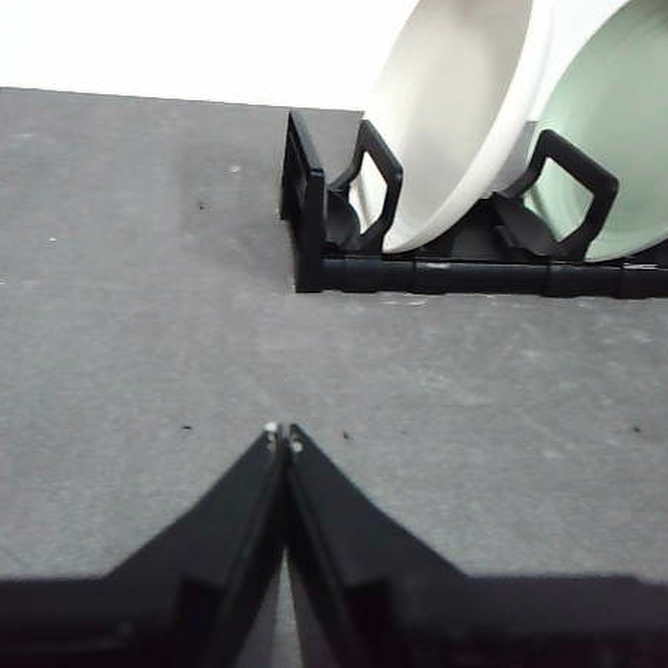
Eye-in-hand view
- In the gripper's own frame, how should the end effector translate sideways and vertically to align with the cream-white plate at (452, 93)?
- It's 112mm right and 49mm up in the gripper's frame.
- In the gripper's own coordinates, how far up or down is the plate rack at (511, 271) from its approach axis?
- For the arm to point straight at the plate rack at (511, 271), its up/down shift in the tool frame is 56mm down.
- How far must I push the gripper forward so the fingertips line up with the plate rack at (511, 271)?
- The plate rack at (511, 271) is 298mm ahead.
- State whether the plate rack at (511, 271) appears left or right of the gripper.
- From what I can see, right.
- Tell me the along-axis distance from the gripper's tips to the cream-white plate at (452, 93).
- 358mm ahead.
